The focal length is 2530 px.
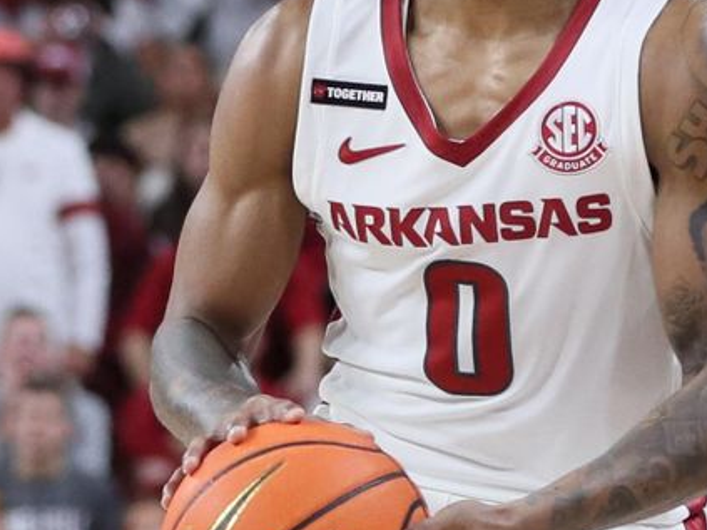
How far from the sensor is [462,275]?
13.8 ft

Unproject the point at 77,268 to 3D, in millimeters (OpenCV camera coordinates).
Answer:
(-1118, 13, 10332)

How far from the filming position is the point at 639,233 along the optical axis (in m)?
4.20

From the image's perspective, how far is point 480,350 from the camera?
422cm

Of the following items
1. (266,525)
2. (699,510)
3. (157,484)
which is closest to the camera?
(266,525)

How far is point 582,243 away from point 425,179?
0.28 meters

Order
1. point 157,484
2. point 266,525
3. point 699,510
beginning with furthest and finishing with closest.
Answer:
point 157,484
point 699,510
point 266,525

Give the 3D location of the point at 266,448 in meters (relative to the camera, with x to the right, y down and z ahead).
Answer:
(-0.13, 0.28, 3.87)

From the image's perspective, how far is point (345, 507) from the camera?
379 cm

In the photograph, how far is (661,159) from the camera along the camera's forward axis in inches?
163

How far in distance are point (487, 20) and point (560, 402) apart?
2.19 ft

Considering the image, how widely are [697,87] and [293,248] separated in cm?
78

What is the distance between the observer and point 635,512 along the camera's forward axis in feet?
13.0

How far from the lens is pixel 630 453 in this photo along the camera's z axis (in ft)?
13.0

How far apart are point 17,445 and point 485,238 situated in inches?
215

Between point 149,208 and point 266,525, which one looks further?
point 149,208

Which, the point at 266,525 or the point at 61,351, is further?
the point at 61,351

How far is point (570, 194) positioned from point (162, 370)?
0.75 metres

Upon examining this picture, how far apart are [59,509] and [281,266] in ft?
16.4

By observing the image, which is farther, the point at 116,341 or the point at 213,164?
the point at 116,341

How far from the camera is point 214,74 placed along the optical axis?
38.8ft

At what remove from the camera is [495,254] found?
4.19 metres

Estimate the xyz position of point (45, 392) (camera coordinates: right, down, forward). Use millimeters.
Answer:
(-1131, 467, 9386)
